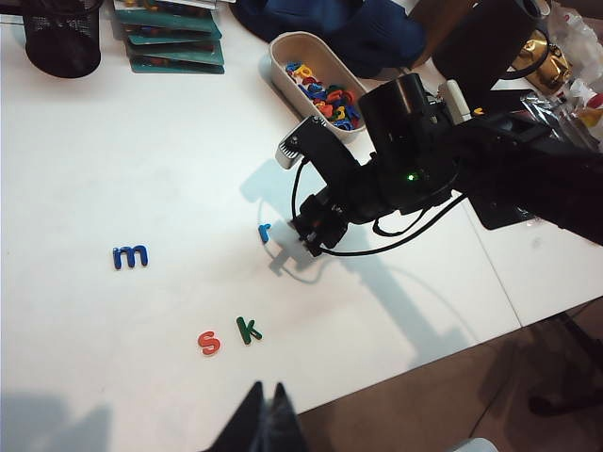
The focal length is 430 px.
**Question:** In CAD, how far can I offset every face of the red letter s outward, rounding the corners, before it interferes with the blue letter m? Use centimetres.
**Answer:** 10 cm.

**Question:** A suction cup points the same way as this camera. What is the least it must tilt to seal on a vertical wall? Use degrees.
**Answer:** 56°.

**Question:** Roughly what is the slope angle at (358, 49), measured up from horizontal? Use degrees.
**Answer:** 83°.

